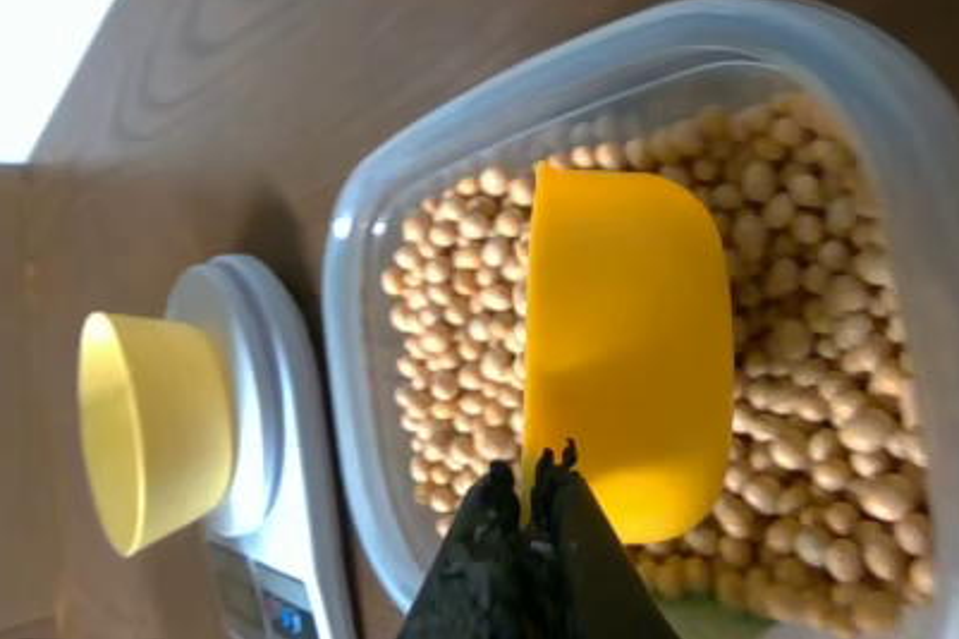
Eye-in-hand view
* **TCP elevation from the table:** 11.1 centimeters
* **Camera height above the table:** 16.9 centimeters
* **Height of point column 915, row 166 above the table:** 7.0 centimeters
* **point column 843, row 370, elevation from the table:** 5.0 centimeters
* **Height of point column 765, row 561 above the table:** 4.6 centimeters
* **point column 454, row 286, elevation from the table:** 5.8 centimeters
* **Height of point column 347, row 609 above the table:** 0.0 centimeters
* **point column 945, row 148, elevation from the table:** 6.9 centimeters
